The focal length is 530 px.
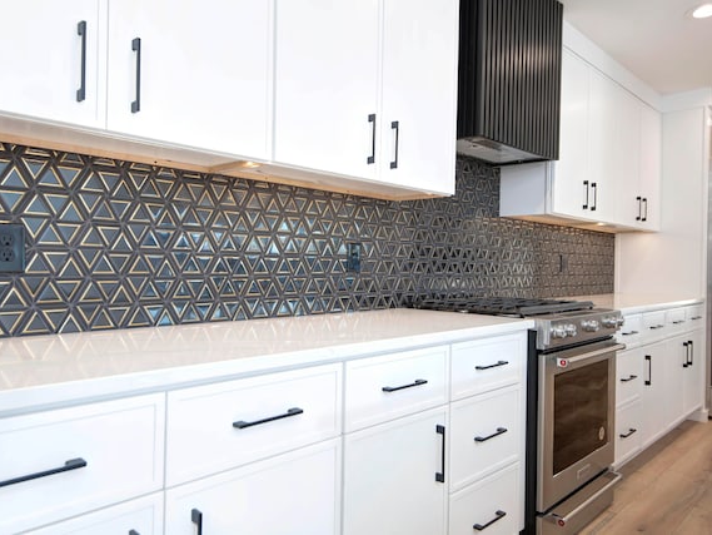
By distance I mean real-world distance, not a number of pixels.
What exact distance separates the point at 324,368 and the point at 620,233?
3.87 m

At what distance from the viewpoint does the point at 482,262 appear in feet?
9.50

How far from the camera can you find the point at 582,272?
12.8 feet

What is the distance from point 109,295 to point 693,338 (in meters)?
4.02

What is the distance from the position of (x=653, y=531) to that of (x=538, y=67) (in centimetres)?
223

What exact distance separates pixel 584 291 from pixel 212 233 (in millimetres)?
3157

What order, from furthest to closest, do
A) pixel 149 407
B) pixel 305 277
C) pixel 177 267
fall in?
pixel 305 277 > pixel 177 267 > pixel 149 407

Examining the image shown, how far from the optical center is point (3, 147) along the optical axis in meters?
1.32

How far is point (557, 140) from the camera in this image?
2.82m

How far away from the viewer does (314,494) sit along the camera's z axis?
1.31 metres

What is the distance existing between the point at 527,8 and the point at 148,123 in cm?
206

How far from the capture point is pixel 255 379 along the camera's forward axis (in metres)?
1.18

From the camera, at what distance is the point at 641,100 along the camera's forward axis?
152 inches

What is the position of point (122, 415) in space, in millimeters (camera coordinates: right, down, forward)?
(-423, 267, 969)

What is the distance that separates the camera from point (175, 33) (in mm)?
1291

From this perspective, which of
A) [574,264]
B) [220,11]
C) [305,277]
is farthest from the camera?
[574,264]

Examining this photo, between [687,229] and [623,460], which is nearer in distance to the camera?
[623,460]

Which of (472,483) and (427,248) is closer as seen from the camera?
(472,483)

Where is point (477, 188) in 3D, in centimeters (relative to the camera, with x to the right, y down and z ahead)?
(67, -43, 288)

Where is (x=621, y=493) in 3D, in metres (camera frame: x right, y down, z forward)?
(1.35, 1.15, 2.64)

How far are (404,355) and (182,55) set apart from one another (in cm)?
99

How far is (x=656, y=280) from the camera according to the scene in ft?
13.8
